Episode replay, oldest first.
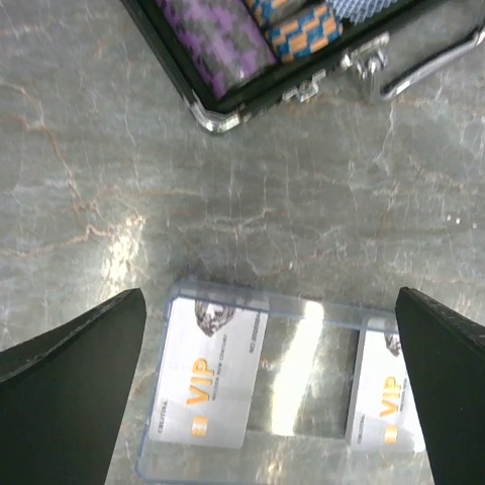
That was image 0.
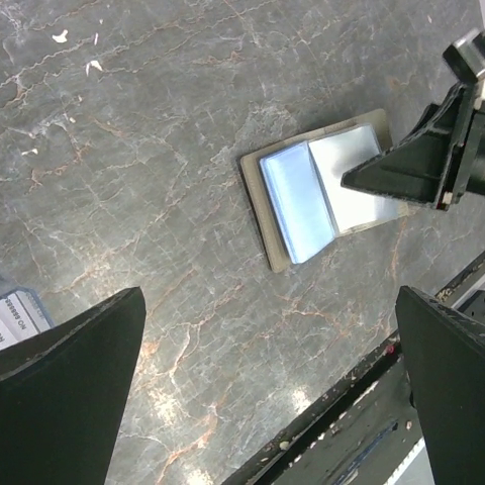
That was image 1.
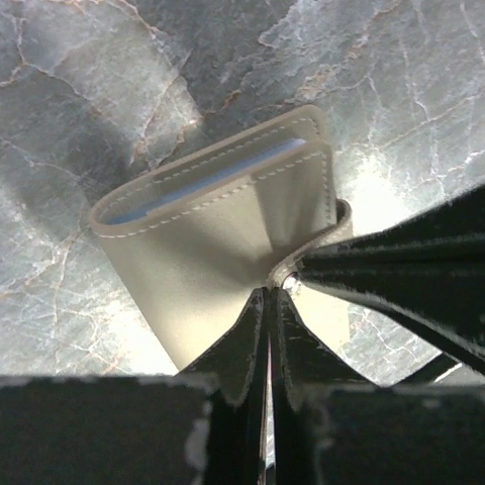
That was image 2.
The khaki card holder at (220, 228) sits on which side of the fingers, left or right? The khaki card holder at (220, 228)? left.
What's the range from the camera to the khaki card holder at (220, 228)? Close to 5.3 inches.
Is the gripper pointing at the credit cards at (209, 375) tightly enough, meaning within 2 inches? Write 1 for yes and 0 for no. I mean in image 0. 0
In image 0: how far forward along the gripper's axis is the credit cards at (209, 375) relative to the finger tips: Roughly 0.8 inches.
